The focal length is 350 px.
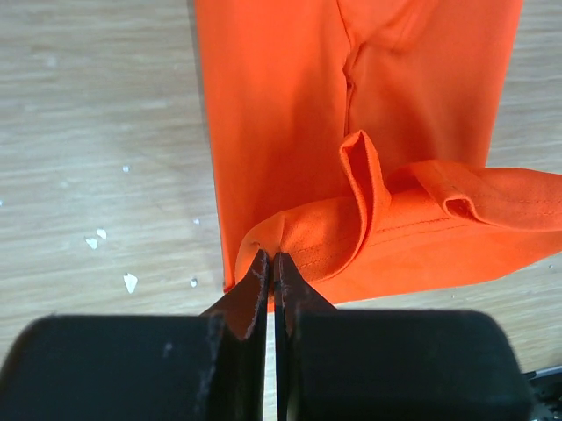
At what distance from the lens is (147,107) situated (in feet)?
0.704

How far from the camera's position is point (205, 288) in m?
0.277

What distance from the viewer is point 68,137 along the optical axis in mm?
212

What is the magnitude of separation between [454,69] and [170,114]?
197mm

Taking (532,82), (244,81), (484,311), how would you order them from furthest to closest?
1. (484,311)
2. (532,82)
3. (244,81)

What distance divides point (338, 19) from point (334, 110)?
55 millimetres

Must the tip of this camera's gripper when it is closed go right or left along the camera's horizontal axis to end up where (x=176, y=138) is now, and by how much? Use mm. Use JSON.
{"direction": "left", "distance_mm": 66}

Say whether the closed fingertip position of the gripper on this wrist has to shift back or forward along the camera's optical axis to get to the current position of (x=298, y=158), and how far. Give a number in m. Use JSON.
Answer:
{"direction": "forward", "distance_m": 0.087}

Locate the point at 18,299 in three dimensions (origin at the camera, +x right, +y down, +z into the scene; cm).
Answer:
(-19.2, 6.3, 24.8)

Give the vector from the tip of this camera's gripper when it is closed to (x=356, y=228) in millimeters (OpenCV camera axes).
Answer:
(37, -11, 6)

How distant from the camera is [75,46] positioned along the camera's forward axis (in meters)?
0.194

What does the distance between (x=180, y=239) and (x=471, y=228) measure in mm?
191

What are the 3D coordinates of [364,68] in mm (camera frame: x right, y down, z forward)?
(55, -95, 226)

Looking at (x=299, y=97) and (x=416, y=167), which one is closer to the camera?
(x=416, y=167)

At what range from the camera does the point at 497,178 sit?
0.169 meters

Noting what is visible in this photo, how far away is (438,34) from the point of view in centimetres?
22.7

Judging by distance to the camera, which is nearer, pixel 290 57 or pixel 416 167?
pixel 416 167

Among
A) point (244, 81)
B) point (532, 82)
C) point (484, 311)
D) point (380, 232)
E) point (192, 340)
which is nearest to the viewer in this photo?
point (192, 340)

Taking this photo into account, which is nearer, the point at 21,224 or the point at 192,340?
the point at 192,340

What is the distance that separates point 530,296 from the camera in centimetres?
36.9

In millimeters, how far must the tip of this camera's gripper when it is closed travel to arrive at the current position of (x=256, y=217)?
99

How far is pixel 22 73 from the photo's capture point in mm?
193

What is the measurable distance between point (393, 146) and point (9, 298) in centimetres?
29.9

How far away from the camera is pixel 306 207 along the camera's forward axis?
157 millimetres

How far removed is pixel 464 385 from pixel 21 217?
0.889 feet

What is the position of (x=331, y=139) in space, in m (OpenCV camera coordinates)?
(0.034, -0.049, 0.234)
